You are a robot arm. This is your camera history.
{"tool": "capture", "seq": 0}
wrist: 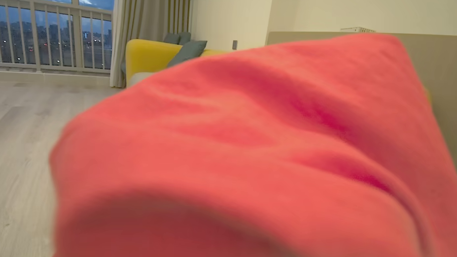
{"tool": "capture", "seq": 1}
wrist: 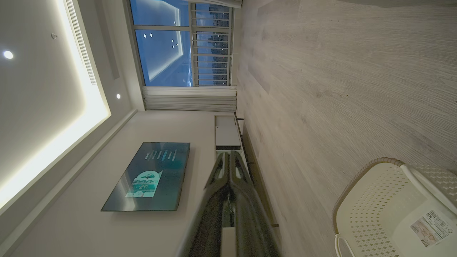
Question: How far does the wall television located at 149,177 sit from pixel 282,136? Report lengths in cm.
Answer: 158 centimeters

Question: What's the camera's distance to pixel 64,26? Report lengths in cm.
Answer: 270 centimeters

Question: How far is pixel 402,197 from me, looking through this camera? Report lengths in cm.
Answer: 45 centimeters

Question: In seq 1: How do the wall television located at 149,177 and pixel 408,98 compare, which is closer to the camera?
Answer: Pixel 408,98

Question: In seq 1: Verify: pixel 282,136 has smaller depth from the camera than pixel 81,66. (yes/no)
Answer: Yes

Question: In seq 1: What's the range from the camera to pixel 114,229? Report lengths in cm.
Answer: 160 centimeters

